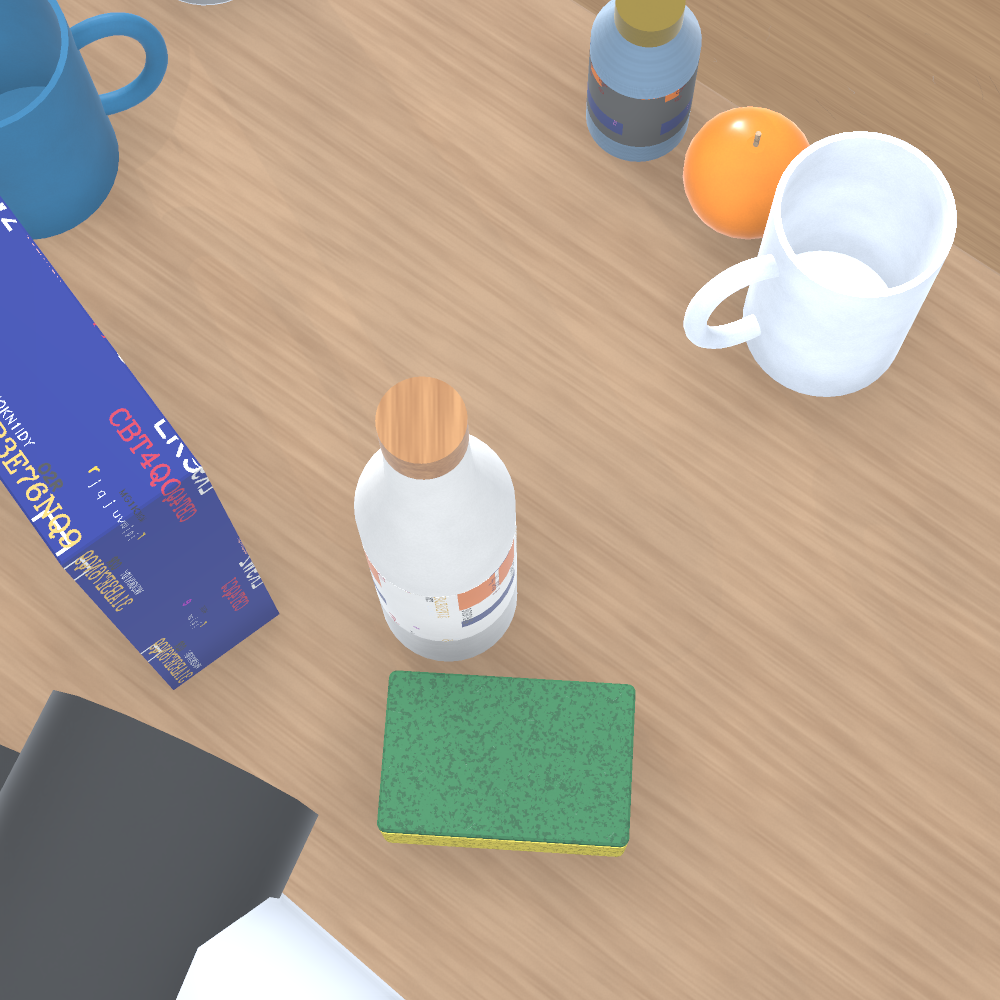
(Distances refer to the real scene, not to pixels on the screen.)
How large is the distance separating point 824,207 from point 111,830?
0.564 metres

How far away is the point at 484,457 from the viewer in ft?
2.242

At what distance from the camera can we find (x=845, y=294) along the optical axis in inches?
29.60

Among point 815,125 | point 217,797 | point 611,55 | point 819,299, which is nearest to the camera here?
point 217,797

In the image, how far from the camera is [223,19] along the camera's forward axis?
3.022 ft

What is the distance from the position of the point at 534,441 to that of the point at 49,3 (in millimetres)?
282

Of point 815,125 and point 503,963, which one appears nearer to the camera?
point 503,963

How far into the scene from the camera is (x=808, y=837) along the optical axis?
2.631 feet

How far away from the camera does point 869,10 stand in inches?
53.55

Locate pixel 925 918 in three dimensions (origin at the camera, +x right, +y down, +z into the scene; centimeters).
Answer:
(17.8, 17.5, 79.1)

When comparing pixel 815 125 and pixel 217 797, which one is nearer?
pixel 217 797

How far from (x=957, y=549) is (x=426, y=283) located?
0.269 meters

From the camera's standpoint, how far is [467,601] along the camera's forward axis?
73.1 cm

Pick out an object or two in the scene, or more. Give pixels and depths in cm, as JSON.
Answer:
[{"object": "sponge", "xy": [507, 763], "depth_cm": 77.2}]

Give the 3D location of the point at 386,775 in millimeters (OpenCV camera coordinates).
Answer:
(-46, 112, 771)

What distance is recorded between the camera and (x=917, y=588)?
0.833 meters

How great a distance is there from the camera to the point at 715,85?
1.592 meters

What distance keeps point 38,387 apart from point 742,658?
1.106 feet
